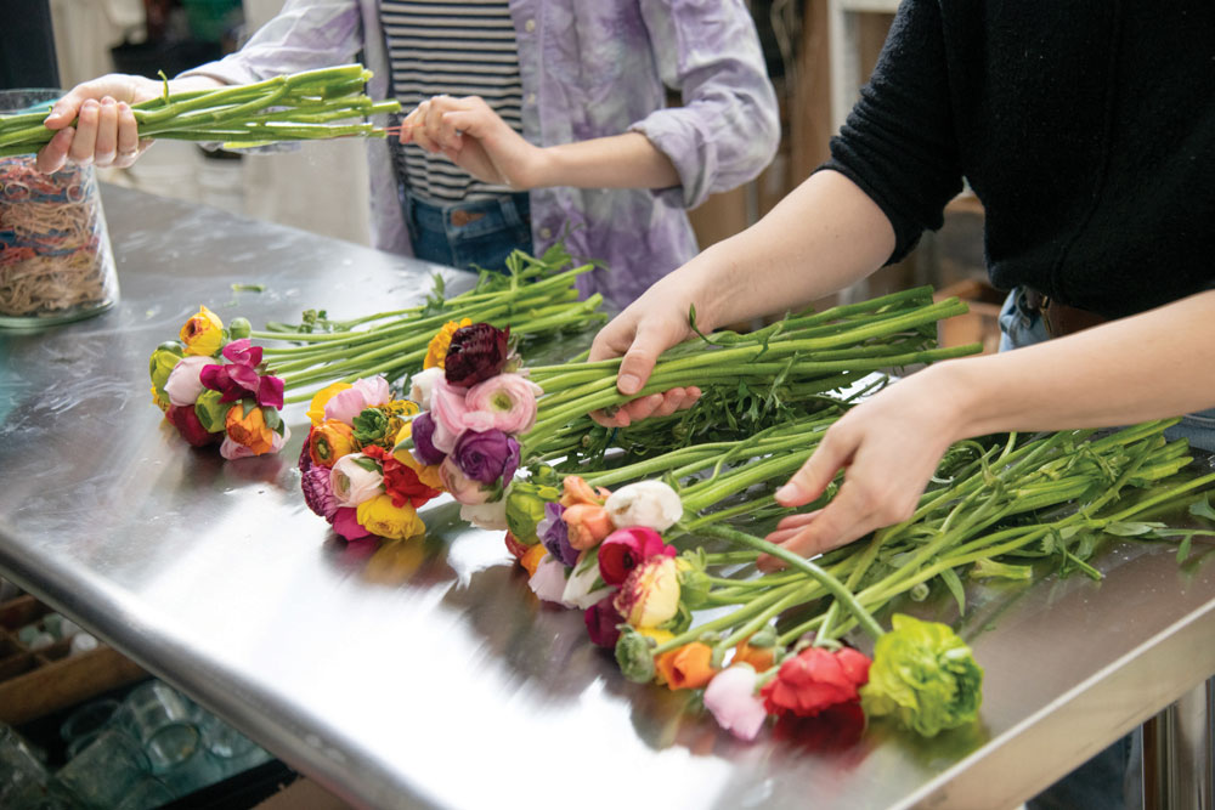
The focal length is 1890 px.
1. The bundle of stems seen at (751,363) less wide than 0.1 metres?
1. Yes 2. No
1.
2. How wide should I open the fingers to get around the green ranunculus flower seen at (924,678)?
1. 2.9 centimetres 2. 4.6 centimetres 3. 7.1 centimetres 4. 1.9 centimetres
3.
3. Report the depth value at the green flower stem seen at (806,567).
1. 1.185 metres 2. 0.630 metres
1.
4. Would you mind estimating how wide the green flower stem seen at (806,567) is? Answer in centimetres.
0.7 centimetres
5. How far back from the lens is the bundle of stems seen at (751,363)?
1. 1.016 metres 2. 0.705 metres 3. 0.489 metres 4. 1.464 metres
4.
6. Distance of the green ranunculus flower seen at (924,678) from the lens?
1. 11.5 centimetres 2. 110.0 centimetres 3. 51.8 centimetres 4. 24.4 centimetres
2.
